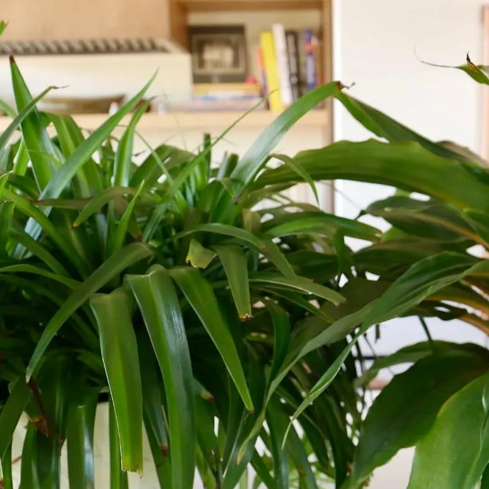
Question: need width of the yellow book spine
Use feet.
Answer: around 0.1 feet

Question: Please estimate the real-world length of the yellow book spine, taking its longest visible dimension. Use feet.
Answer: around 0.7 feet

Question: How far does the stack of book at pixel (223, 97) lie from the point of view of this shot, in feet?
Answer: around 8.9 feet

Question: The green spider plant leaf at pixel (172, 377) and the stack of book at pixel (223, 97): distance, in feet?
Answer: around 6.1 feet

